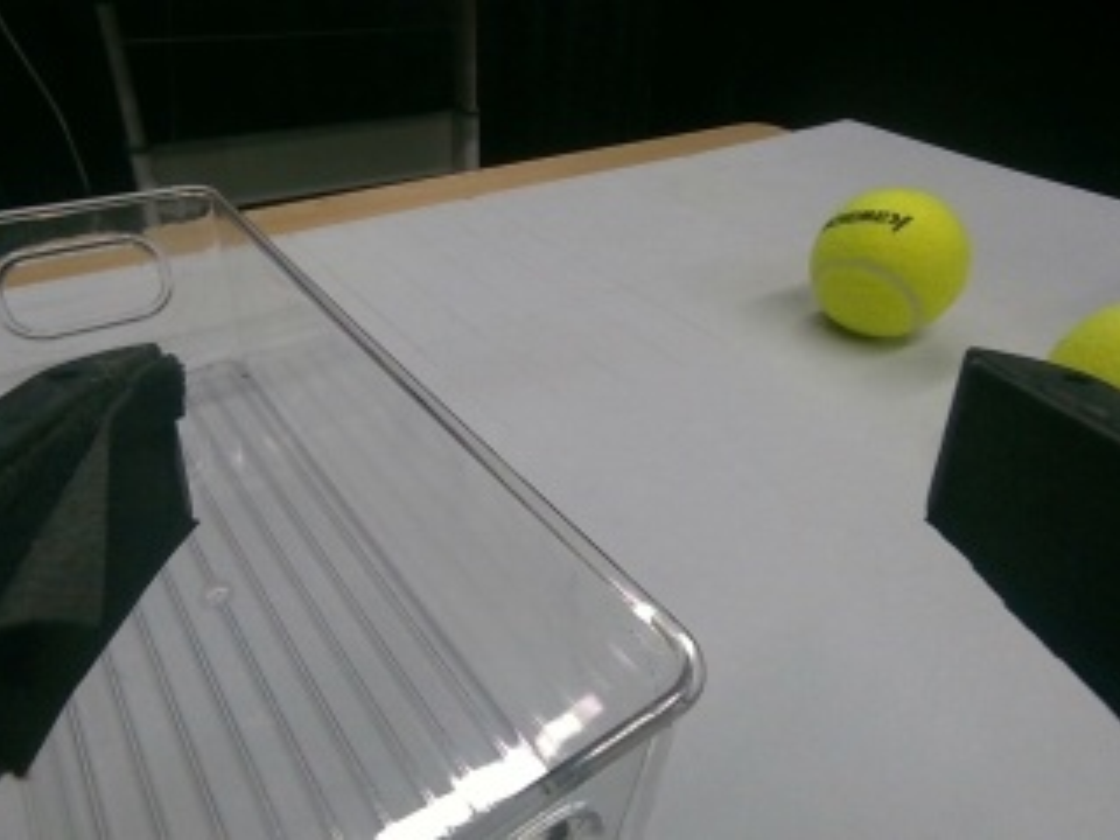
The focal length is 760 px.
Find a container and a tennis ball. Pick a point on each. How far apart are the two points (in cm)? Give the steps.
Container: at (393, 670), depth ≈ 19.0 cm
Tennis ball: at (887, 260), depth ≈ 31.5 cm
Difference across the image ≈ 22.6 cm
Depth difference = 31.5 − 19.0 = 12.5 cm
Distance = √(difference across the image² + depth difference²) = √(22.6² + 12.5²) = 25.8 cm
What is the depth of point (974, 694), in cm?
19.3
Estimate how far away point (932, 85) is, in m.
0.92
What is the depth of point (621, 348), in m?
0.33
